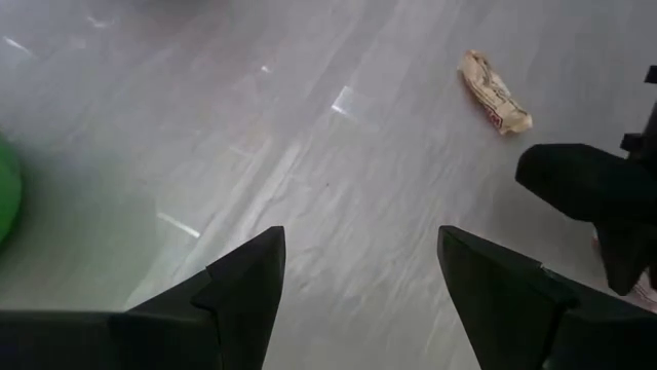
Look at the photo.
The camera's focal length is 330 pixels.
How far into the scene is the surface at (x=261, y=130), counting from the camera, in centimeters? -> 24.1 centimeters
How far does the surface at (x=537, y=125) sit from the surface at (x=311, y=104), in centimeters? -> 19.3 centimeters
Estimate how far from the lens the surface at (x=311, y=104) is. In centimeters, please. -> 25.3 centimeters
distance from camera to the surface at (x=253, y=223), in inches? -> 8.7 inches
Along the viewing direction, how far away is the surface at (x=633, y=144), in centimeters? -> 21.0 centimeters
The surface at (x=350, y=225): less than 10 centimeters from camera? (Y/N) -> N
